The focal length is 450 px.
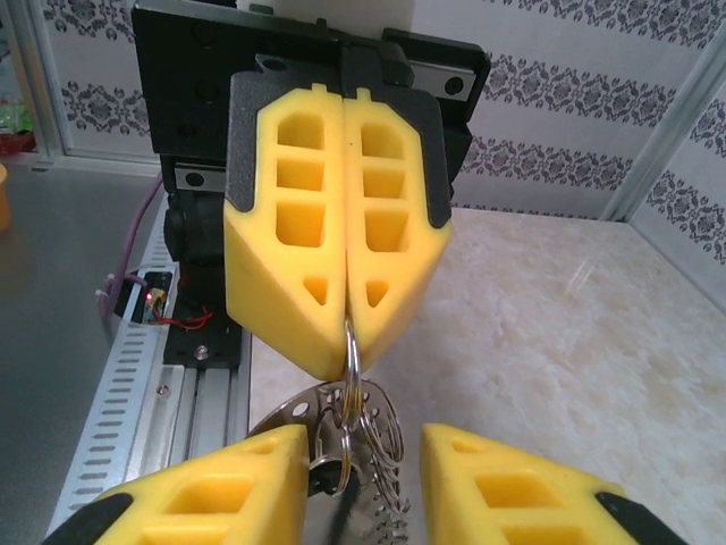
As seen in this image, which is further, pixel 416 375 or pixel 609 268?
pixel 609 268

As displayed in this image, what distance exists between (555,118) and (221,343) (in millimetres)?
673

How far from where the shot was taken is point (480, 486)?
0.231ft

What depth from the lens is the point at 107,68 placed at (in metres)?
0.61

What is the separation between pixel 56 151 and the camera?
65.0 centimetres

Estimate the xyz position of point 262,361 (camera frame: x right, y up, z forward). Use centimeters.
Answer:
(-10.0, -8.4, 44.3)

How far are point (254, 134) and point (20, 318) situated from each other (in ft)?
1.49

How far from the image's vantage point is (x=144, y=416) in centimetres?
37.6

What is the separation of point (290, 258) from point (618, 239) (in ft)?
2.84

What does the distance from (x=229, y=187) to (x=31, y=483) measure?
0.35 meters

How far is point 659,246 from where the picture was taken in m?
0.83

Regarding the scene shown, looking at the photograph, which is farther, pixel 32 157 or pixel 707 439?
pixel 32 157

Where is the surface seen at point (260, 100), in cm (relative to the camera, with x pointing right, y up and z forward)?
(-2.4, 4.1, 10.3)

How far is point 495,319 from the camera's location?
0.56 meters

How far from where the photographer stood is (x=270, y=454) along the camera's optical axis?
77 millimetres

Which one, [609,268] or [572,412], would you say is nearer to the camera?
[572,412]

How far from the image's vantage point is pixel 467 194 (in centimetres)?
85.0
